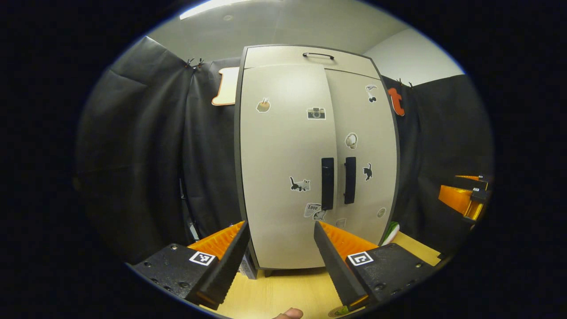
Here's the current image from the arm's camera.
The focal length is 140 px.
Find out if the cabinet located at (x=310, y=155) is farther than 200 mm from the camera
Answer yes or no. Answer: Yes
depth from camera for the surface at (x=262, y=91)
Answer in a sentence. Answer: By my estimate, the surface at (x=262, y=91) is 332 mm from the camera.
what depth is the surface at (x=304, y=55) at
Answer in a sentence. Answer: The scene depth at the surface at (x=304, y=55) is 340 mm.
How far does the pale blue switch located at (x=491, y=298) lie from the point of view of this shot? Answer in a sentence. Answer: The camera can't see the pale blue switch from here.
